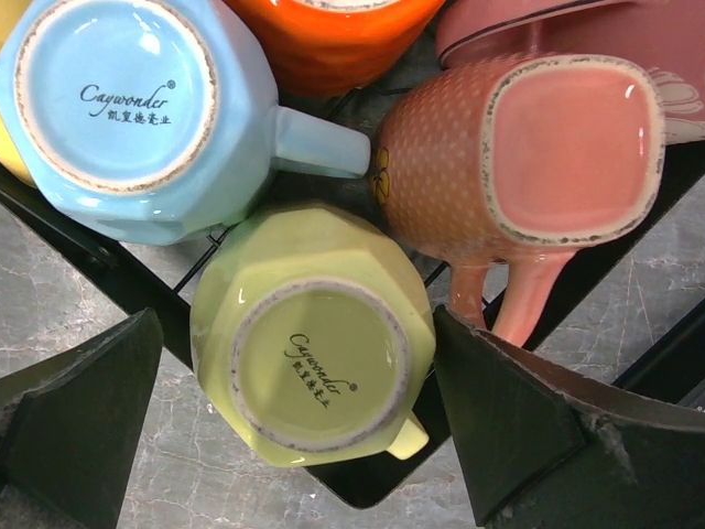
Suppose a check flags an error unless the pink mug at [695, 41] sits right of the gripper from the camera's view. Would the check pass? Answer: yes
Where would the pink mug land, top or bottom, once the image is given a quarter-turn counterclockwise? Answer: top
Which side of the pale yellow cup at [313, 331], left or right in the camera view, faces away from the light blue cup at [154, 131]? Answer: right
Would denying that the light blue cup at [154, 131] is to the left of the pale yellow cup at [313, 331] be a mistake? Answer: yes
